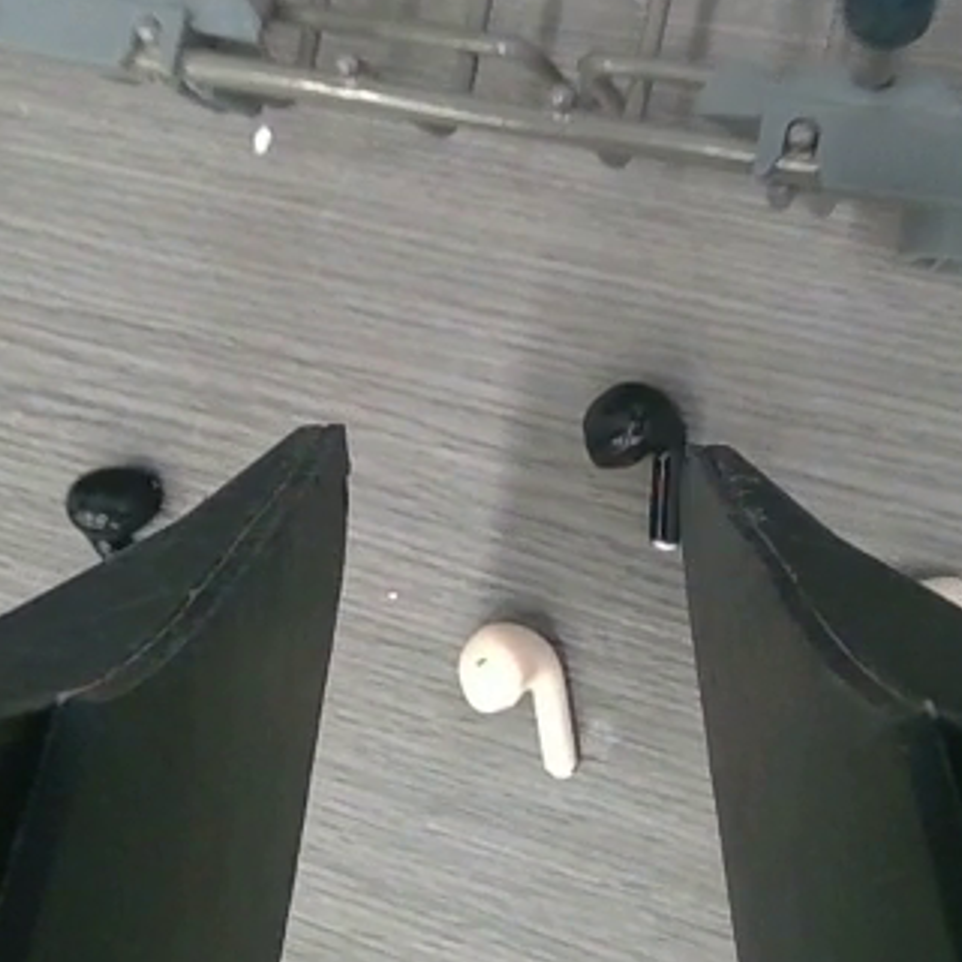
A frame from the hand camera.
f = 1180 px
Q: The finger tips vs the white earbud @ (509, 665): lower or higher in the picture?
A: The finger tips are higher in the picture.
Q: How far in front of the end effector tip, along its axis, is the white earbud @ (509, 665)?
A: Close to 1.0 cm.
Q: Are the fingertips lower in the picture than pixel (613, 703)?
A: No.
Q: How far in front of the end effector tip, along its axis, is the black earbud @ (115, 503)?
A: Around 4.4 cm forward.
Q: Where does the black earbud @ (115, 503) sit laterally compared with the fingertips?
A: That's 8.1 cm to the left.
